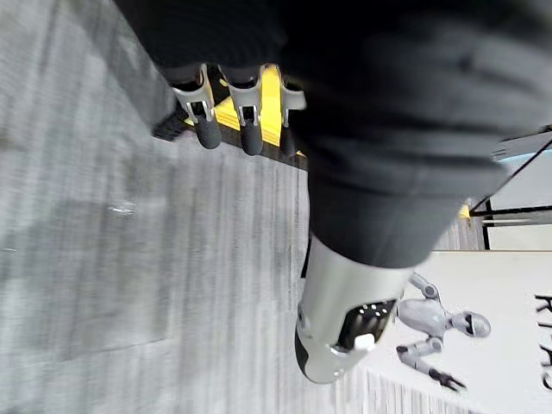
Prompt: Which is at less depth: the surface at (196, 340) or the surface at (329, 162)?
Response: The surface at (329, 162) sits closer.

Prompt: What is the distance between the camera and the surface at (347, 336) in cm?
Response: I'd say 9.8 cm.

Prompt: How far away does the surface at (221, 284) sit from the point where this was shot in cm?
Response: Estimated at 64.2 cm.

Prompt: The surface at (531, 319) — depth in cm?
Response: I'd estimate 64.5 cm.

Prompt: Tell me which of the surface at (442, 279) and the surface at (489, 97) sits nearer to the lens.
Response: That would be the surface at (489, 97).

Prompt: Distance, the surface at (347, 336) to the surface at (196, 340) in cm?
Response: Roughly 58.5 cm in a straight line.

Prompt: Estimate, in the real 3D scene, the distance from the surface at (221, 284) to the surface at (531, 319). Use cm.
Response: 79.1 cm

